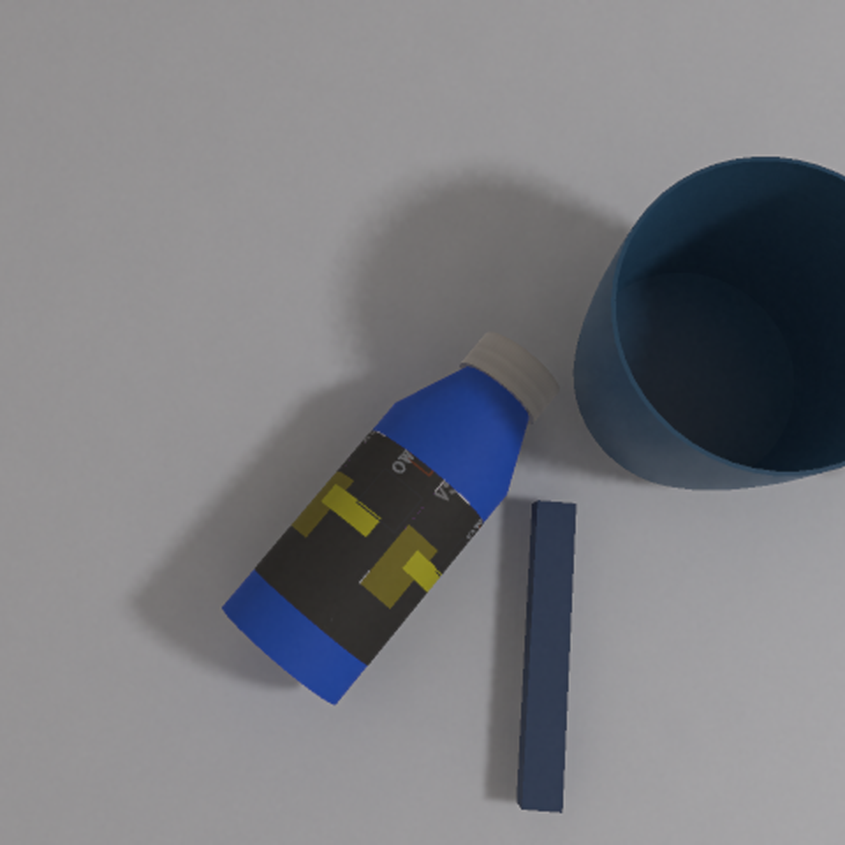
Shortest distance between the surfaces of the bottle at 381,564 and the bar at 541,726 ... 1.2 cm
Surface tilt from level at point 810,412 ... 83°
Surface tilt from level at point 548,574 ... 0°
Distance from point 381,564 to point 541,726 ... 7.7 cm
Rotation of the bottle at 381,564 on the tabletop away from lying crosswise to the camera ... 51°
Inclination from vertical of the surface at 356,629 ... 54°
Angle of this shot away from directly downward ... 11°
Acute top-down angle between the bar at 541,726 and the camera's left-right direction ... 86°
